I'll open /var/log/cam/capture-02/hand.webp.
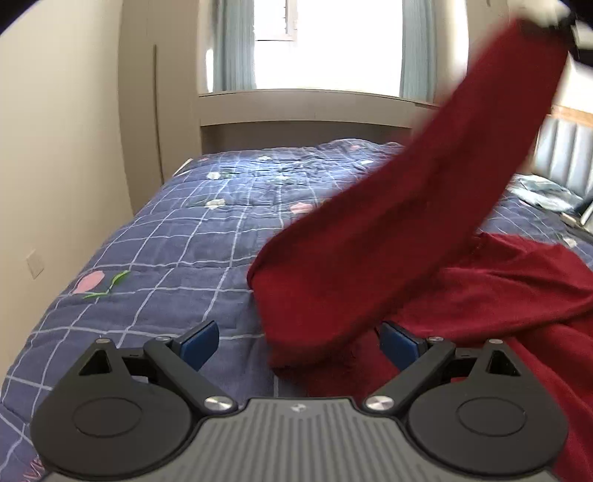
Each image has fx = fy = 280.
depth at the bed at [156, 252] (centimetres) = 32.5
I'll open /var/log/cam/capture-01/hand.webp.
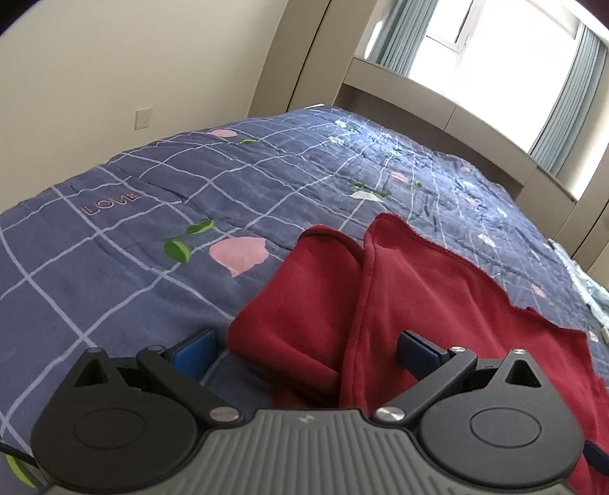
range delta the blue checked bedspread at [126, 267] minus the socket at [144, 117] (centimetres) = -76.7
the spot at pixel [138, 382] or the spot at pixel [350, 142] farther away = spot at pixel [350, 142]
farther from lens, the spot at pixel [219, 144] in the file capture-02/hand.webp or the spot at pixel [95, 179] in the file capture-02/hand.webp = spot at pixel [219, 144] in the file capture-02/hand.webp
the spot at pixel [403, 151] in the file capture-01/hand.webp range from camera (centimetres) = 82.6
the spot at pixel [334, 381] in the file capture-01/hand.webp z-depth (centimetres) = 12.5
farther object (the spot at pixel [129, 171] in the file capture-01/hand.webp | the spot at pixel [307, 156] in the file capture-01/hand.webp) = spot at pixel [307, 156] in the file capture-01/hand.webp
